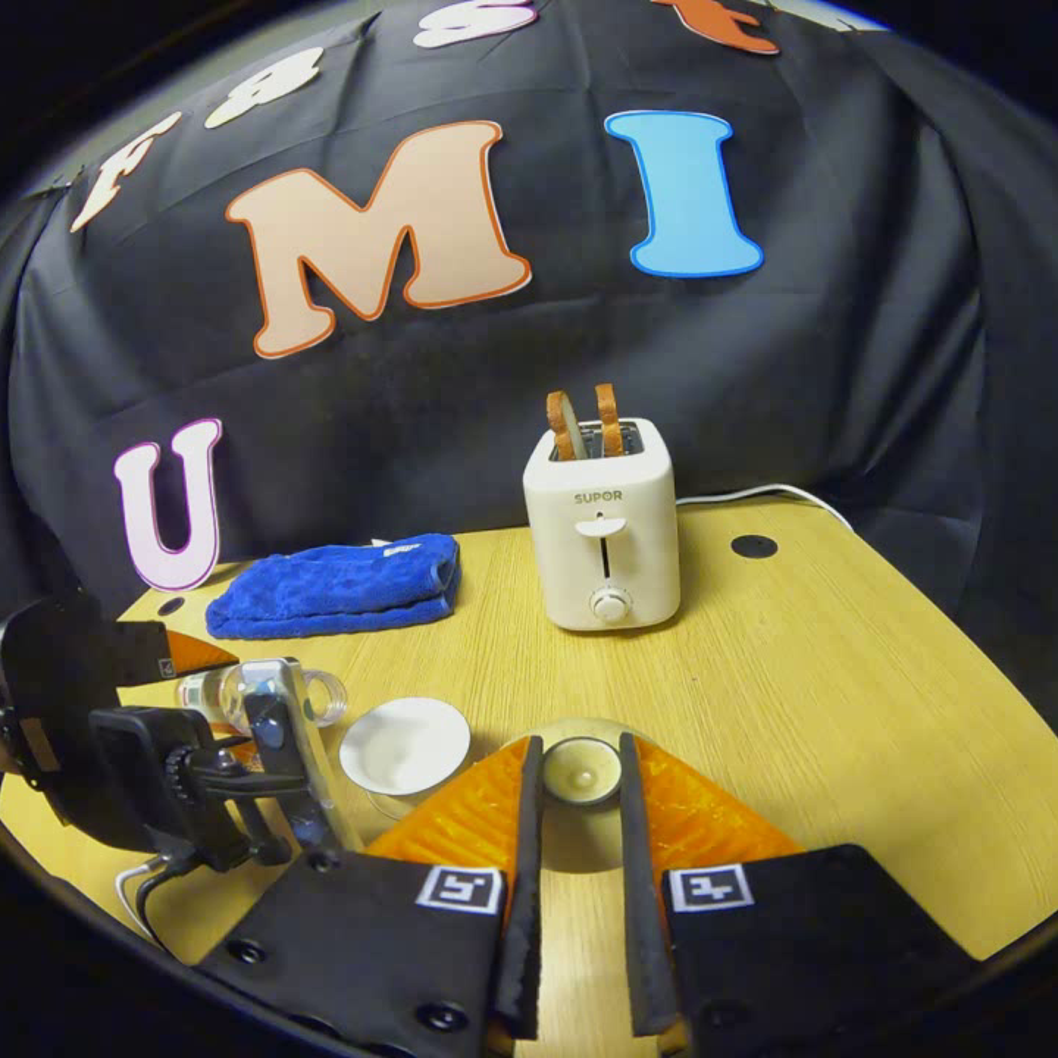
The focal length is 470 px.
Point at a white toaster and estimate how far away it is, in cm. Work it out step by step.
Pixel: (604, 526)
Edges: (532, 533), (675, 518)
Span in pixels = √((675 − 532)² + (533 − 518)²) = 144 px
True span ≈ 11.7 cm
Distance from the camera = focal length × true span ÷ span in pixels = 470 × 11.7 ÷ 144 = 38.2 cm
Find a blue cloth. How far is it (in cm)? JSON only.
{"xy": [329, 589], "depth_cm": 51.6}
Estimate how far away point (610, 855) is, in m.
0.11
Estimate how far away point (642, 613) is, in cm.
40.5
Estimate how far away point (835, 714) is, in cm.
28.9
